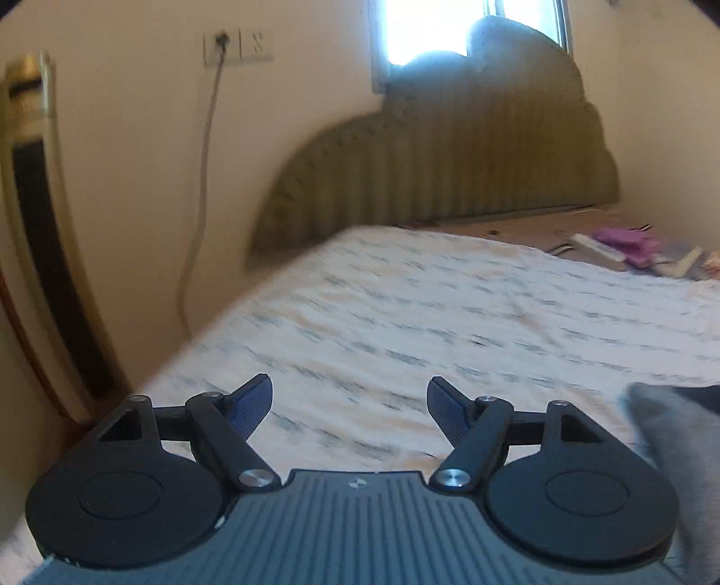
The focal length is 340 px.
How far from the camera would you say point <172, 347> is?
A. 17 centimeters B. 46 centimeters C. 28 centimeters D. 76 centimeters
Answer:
D
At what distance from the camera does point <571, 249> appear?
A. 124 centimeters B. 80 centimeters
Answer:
B
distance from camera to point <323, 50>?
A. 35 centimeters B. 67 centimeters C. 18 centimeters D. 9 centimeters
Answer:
B
